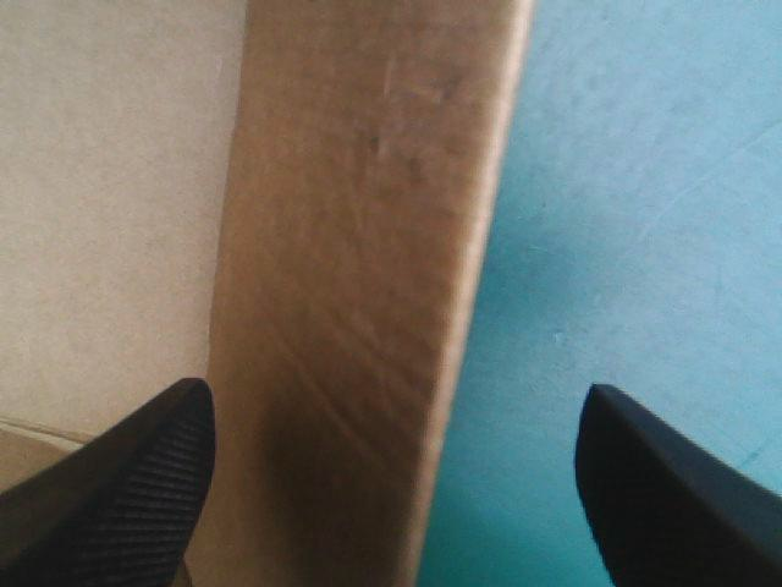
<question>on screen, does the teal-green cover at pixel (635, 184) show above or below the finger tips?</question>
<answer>In the picture, the teal-green cover at pixel (635, 184) is above the finger tips.</answer>
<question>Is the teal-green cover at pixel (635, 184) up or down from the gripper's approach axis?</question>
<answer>Go up.</answer>
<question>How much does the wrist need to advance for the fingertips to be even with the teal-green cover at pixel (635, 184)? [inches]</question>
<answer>2.7 in forward.</answer>
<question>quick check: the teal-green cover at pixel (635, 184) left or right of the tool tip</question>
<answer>Looks like right.</answer>
